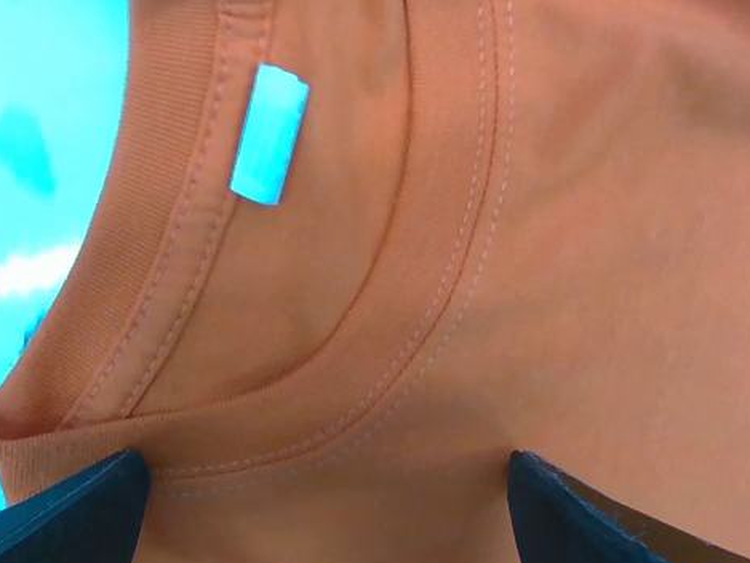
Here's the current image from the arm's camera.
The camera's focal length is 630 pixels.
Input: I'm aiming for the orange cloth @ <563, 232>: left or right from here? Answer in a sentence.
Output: Relative to the gripper, the orange cloth @ <563, 232> is on the right.
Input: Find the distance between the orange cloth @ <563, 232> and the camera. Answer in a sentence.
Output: The z-distance from the camera to the orange cloth @ <563, 232> is 14.3 cm.
